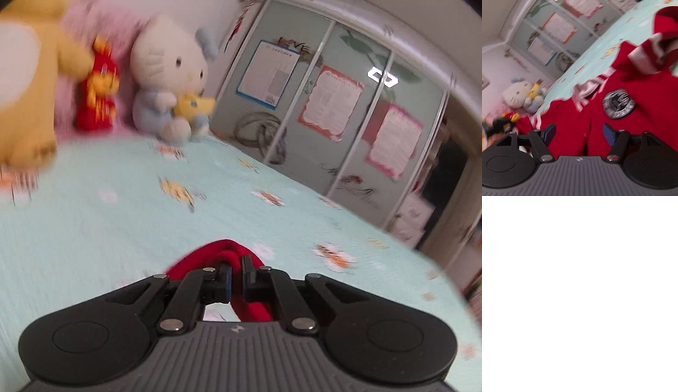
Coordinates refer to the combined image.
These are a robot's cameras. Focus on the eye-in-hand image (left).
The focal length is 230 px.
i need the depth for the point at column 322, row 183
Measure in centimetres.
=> About 202 cm.
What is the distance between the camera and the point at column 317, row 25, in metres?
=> 1.56 m from the camera.
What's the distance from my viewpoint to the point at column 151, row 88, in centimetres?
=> Roughly 80 cm.
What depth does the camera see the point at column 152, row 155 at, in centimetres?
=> Depth: 67 cm.
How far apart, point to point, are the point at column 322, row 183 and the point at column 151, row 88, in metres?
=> Somewhere around 1.71 m.
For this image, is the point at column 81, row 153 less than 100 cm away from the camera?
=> Yes.
